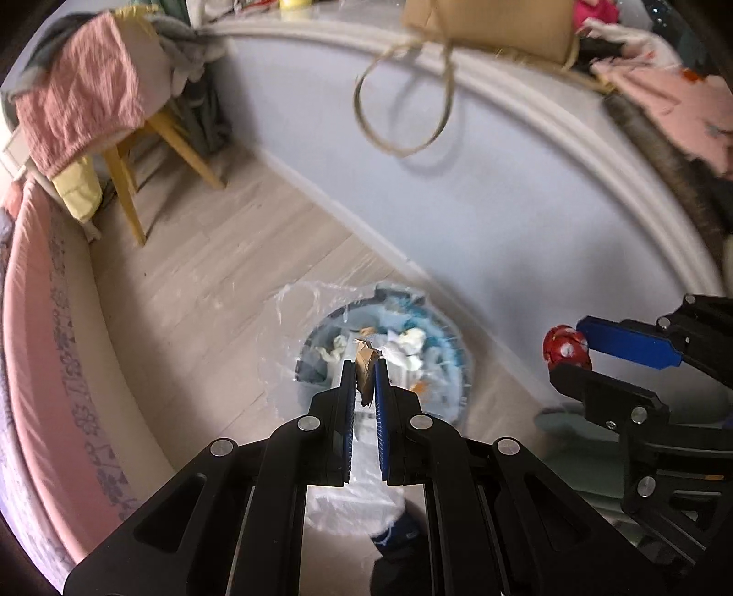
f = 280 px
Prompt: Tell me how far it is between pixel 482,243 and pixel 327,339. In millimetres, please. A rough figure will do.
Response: 309 millimeters

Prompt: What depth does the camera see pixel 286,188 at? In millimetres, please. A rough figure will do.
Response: 891 millimeters

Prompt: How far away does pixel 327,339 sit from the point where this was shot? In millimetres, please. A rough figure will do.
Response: 411 millimeters

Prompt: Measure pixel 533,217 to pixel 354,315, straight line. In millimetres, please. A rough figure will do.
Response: 298 millimeters

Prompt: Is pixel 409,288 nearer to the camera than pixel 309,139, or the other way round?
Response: Pixel 409,288

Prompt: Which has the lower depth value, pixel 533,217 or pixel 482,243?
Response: Pixel 533,217

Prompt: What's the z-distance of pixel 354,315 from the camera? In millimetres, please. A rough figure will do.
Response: 413 millimeters

